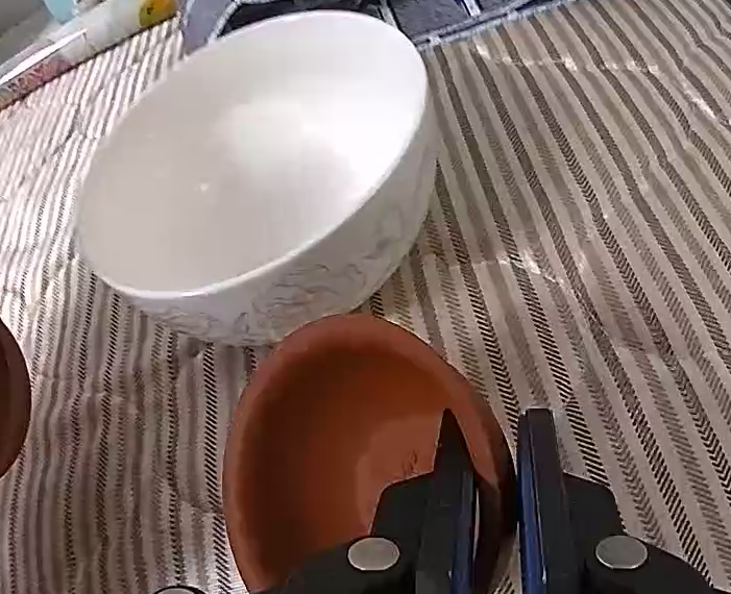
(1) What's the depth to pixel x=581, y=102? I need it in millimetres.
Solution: It's 236 millimetres away.
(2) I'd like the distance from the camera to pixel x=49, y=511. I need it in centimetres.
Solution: 21.2 centimetres, roughly.
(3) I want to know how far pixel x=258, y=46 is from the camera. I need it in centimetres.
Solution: The camera is 23.0 centimetres from pixel x=258, y=46.
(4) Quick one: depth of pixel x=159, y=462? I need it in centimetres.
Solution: Maybe 20.9 centimetres.
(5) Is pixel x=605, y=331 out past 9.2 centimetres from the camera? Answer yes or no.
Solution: Yes
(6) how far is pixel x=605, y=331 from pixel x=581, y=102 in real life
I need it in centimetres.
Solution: 10.5 centimetres or so.
